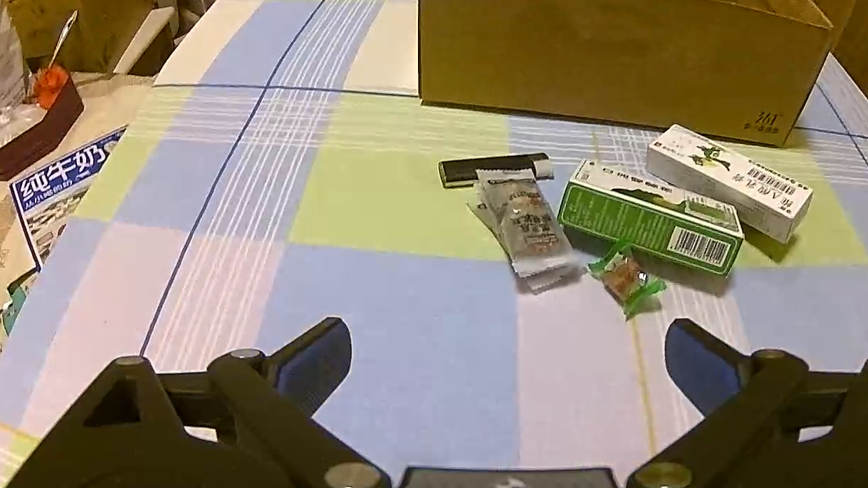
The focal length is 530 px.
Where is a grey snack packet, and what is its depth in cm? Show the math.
Position in the image: (523, 228)
Edge pixels: (494, 236), (550, 206)
Size in pixels = sqrt((550 - 494)^2 + (236 - 206)^2) = 64 px
True size: about 4.0 cm
Distance = focal length * true size / size in pixels = 530 * 4.0 / 64 = 33.1 cm
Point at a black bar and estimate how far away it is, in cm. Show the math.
Position in the image: (494, 167)
Edge pixels: (439, 175), (551, 164)
Size in pixels = sqrt((551 - 439)^2 + (175 - 164)^2) = 113 px
True size: about 8.1 cm
Distance = focal length * true size / size in pixels = 530 * 8.1 / 113 = 38.0 cm
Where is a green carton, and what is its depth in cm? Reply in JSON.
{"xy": [652, 228], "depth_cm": 30.9}
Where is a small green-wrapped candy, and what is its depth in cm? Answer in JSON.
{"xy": [626, 276], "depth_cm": 30.7}
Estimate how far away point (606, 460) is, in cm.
24.1
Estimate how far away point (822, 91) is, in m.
0.532
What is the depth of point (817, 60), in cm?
37.3
